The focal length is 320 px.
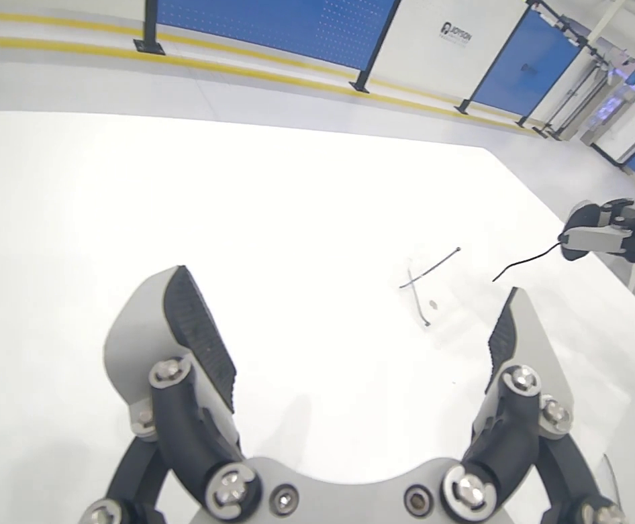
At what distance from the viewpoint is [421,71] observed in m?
2.69

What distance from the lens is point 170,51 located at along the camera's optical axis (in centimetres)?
179.2

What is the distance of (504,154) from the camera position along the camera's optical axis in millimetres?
2997

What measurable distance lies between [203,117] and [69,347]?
1.61 metres

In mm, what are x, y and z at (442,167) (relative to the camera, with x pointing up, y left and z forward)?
(195, -255, 642)

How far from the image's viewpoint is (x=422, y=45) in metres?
2.49

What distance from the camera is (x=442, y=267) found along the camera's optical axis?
1.409 ft

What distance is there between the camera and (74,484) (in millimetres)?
180

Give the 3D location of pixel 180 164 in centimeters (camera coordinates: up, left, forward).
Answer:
(11.3, 15.7, 38.7)

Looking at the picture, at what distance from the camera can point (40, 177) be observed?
311mm

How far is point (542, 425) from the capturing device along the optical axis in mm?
73

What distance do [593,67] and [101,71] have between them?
16.571 ft

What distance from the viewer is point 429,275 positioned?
1.338ft

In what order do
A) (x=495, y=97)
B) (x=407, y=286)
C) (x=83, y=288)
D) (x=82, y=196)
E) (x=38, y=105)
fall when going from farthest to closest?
(x=495, y=97) → (x=38, y=105) → (x=407, y=286) → (x=82, y=196) → (x=83, y=288)

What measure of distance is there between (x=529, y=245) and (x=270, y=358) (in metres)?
0.53

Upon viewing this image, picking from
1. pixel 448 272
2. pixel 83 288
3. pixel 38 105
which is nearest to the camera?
pixel 83 288

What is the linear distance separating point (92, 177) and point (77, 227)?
2.70 inches

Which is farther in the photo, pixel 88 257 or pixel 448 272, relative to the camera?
pixel 448 272

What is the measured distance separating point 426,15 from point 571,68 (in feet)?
8.20

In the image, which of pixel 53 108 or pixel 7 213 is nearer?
pixel 7 213

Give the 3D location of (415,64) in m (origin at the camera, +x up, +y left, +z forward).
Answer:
(1.644, -0.807, 2.606)

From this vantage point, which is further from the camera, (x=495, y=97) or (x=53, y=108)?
(x=495, y=97)

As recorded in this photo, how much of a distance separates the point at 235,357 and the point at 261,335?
0.03 m
